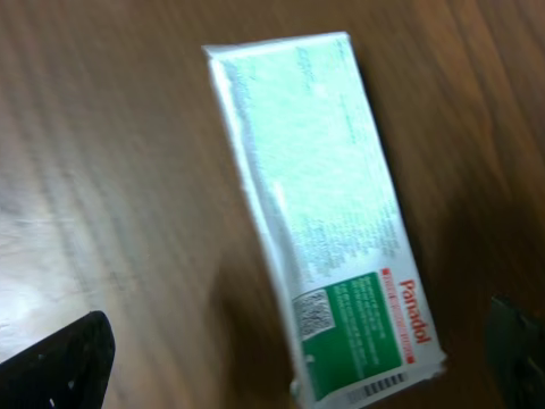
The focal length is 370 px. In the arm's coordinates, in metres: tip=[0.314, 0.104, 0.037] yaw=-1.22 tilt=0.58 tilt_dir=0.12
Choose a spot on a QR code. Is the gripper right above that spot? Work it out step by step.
QR code: at (316, 318)
Where the gripper would land: (269, 309)
Gap right in the image: about 0.013 m
Gap up in the image: about 0.001 m
Image right, in the arm's axes = (cos(yaw), sin(yaw)) = (cos(-1.22), sin(-1.22)) = (0.344, -0.939)
Image up, in the arm's axes = (-sin(yaw), cos(yaw)) = (0.939, 0.344)
Move = gap right * image right + gap up * image up = 0.013 * (0.344, -0.939) + 0.001 * (0.939, 0.344) = (0.005, -0.012) m
Target = tip + move = (0.314, 0.104) + (0.005, -0.012) = (0.319, 0.092) m
Length of the move = sqrt(0.005^2 + (-0.012)^2) = 0.013 m
Lined up (within 0.02 m)? 0.013 < 0.02, so yes
